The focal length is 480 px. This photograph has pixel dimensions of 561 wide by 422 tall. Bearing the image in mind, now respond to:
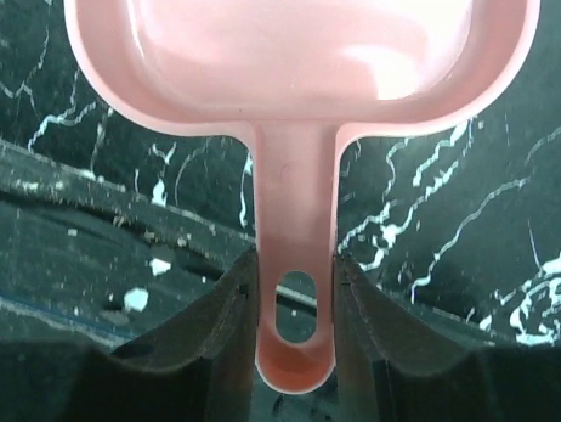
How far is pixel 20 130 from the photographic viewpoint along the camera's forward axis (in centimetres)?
21.9

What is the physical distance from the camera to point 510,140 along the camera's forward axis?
205 millimetres

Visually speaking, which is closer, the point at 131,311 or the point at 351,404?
the point at 351,404

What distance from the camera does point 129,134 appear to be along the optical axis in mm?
216

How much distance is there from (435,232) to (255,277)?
0.444 ft

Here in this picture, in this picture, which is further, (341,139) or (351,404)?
(341,139)

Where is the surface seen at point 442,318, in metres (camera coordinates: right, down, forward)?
(0.091, 0.060, 0.263)

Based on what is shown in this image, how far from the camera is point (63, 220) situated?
0.825ft

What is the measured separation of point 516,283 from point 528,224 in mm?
38

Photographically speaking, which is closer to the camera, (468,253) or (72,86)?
(72,86)

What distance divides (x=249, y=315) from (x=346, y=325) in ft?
0.071

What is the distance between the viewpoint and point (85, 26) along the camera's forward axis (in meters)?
0.132

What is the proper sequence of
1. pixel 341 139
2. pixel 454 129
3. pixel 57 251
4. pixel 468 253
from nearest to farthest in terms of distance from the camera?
pixel 341 139 → pixel 454 129 → pixel 468 253 → pixel 57 251

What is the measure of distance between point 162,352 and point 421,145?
0.166 meters

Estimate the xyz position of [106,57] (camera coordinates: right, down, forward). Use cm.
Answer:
(-5.0, -4.4, 13.8)

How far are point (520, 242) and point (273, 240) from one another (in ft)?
0.496

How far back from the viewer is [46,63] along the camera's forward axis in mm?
202

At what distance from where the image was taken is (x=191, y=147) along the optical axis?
21.8cm

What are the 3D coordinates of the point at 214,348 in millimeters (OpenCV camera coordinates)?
(-11, 22, 77)

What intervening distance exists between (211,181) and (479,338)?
176 mm

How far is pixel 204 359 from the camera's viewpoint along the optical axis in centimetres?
7.0

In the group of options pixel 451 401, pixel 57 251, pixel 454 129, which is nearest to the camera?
pixel 451 401

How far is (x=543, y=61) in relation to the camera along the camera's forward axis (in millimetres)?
186
